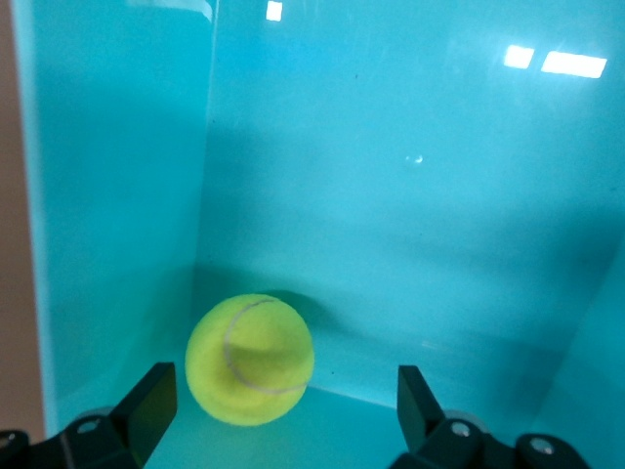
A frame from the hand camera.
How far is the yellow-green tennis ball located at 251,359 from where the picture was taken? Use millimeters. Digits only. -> 172
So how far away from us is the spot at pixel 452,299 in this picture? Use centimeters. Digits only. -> 20.7
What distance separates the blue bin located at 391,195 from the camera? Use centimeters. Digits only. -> 19.3
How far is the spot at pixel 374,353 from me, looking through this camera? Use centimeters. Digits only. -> 22.5
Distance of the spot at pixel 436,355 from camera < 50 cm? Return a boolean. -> true
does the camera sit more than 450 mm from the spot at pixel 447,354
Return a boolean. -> false
